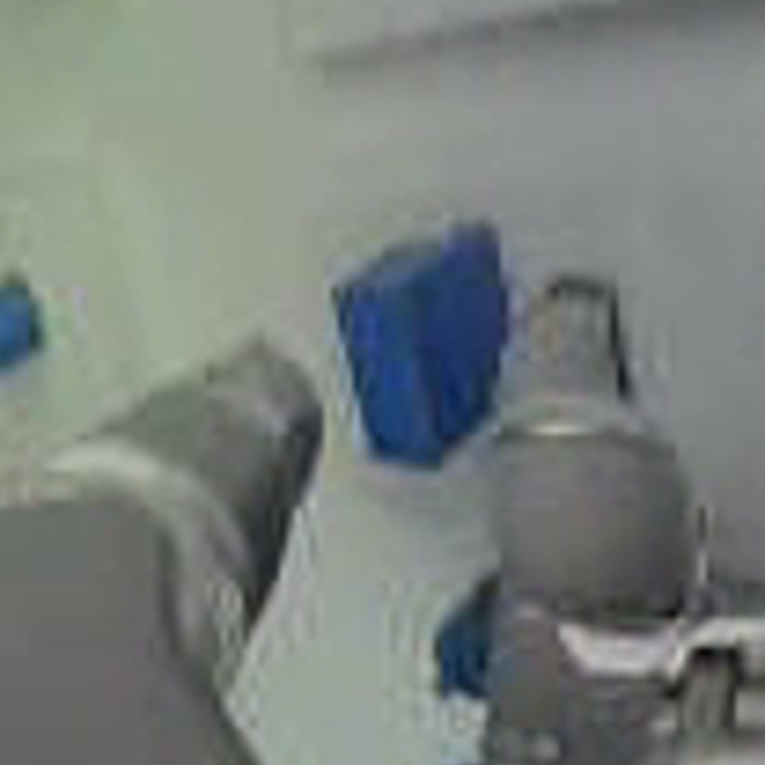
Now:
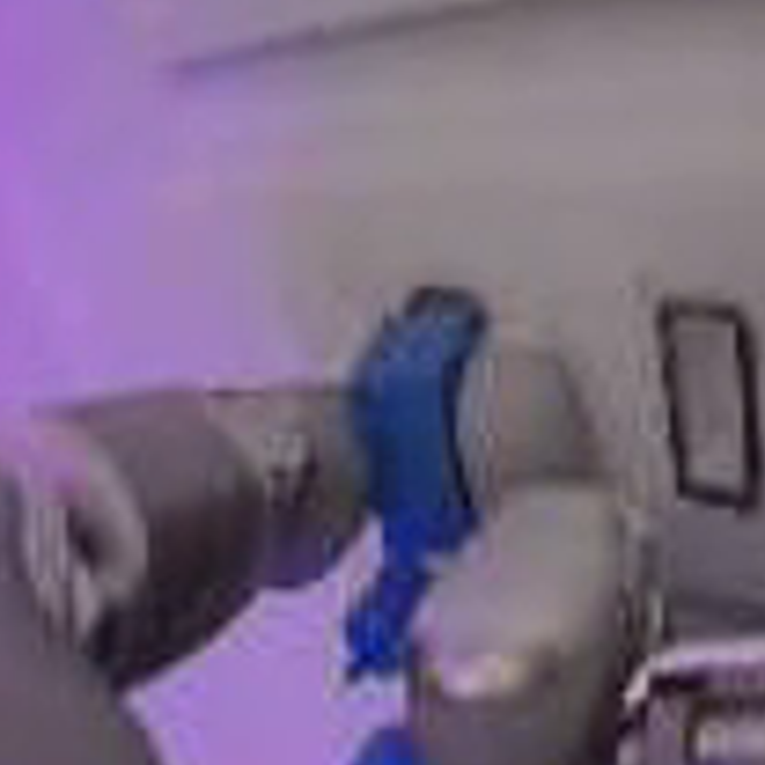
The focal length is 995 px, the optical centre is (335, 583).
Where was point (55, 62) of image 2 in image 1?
[202, 57]
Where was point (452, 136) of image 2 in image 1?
[602, 131]
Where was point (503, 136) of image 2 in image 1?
[653, 131]
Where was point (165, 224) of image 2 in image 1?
[296, 222]
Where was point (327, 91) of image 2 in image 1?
[481, 89]
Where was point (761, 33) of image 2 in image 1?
out of view
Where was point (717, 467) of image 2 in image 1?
out of view
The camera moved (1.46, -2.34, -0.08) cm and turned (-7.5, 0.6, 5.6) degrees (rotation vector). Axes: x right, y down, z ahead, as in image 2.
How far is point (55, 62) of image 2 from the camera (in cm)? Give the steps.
Same point in image 1: (202, 57)
Lens distortion: too large to triangulate
Depth ≈ 16.2 cm
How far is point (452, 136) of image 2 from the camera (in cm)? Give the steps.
Same point in image 1: (602, 131)
Lens distortion: too large to triangulate
Depth ≈ 12.1 cm
